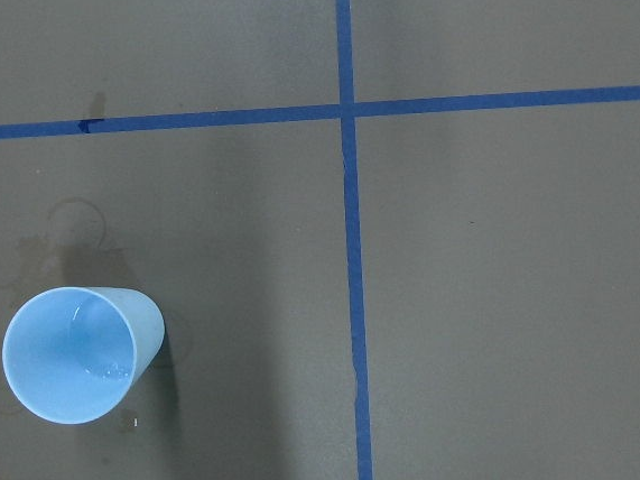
Say the depth of point (x=628, y=351).
Approx. 36.5 centimetres
Say the depth of point (x=457, y=274).
Approx. 36.5 centimetres
Say the depth of point (x=482, y=231).
Approx. 36.4 centimetres
Say the depth of point (x=444, y=109).
Approx. 36.2 centimetres
